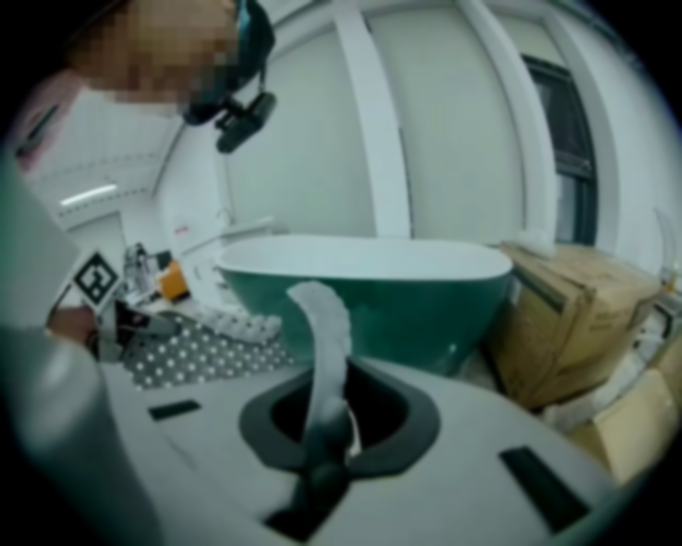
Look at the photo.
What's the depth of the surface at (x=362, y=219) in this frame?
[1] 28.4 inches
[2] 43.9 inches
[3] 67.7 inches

[2]

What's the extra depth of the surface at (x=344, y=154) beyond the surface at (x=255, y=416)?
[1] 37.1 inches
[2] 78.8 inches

[1]

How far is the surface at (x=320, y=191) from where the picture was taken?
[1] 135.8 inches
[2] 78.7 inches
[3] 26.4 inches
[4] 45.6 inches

[4]

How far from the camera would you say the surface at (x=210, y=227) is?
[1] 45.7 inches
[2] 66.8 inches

[2]

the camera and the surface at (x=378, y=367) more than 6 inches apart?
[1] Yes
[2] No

[2]

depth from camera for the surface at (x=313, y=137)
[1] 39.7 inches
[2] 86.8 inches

[1]

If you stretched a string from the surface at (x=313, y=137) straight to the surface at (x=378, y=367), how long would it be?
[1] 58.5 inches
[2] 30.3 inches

[1]

